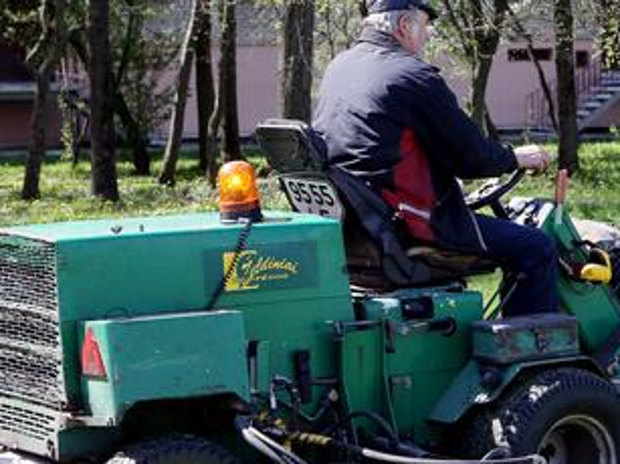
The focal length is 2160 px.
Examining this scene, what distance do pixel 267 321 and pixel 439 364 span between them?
827mm

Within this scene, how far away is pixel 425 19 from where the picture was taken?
28.5ft

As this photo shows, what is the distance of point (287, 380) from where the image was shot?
26.4 feet

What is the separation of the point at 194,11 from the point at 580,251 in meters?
19.5

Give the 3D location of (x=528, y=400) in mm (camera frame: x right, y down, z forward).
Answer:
(830, 643, 8214)

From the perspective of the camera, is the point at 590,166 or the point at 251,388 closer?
the point at 251,388

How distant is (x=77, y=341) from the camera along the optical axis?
7.62 metres

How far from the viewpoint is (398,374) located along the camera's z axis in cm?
835

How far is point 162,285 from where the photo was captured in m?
7.74

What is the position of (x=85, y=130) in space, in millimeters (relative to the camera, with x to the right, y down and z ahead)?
(-4554, -2074, 44903)

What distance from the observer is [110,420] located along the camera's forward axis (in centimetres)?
744

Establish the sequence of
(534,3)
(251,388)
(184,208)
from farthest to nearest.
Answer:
(534,3) > (184,208) > (251,388)

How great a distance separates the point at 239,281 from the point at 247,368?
357mm

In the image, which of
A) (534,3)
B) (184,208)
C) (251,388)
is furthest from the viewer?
(534,3)

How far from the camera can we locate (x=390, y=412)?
830 centimetres

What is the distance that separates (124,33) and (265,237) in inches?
1433

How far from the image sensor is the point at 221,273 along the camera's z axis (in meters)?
7.87

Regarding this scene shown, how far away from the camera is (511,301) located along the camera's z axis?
868 cm

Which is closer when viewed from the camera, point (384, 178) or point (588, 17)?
point (384, 178)

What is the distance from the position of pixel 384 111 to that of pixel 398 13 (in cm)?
47

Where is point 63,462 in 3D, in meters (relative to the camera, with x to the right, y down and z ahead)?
(-0.87, 0.82, 7.79)

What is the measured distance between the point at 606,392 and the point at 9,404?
2288mm

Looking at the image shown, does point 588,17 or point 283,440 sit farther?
point 588,17
